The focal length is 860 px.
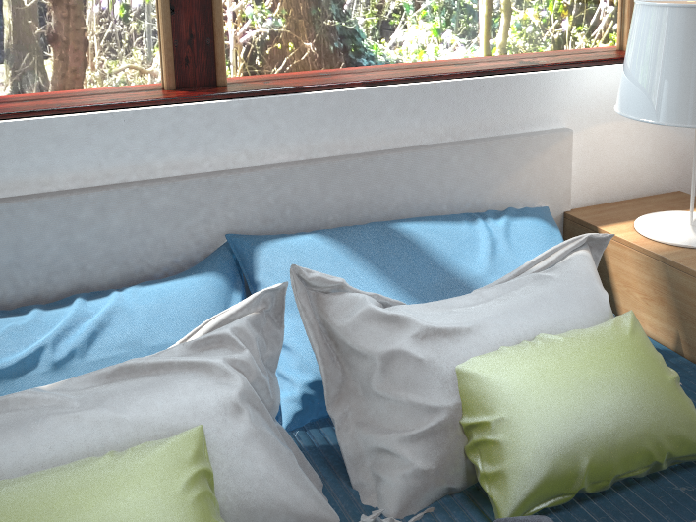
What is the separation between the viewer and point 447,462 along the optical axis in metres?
1.54

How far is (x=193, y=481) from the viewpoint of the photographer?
1.36 meters

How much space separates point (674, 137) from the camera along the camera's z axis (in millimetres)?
2477

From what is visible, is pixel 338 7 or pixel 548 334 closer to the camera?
pixel 548 334

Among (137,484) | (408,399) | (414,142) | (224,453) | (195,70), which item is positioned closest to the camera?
(137,484)

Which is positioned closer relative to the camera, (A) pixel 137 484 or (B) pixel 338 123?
(A) pixel 137 484

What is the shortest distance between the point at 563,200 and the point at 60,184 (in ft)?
4.27

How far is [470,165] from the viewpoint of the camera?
7.18 ft

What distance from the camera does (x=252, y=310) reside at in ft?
5.51

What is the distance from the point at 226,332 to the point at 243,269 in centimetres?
34

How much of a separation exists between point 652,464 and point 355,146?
98 cm

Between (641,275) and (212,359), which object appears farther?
(641,275)

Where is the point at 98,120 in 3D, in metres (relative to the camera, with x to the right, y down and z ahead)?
(-0.53, -0.30, 1.84)

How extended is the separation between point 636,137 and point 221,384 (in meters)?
1.49

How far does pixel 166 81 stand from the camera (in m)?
1.98

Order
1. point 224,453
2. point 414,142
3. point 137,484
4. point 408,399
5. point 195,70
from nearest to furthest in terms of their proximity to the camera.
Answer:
point 137,484 < point 224,453 < point 408,399 < point 195,70 < point 414,142

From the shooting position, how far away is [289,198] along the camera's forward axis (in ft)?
6.64

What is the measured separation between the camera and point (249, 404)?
1545 mm

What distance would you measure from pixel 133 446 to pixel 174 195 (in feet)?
2.14

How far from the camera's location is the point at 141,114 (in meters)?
1.86

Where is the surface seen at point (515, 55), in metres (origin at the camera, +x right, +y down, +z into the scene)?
(0.47, -0.57, 2.34)

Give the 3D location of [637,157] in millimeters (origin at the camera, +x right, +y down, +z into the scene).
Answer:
(842, -297, 2446)

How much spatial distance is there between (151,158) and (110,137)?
0.33 feet
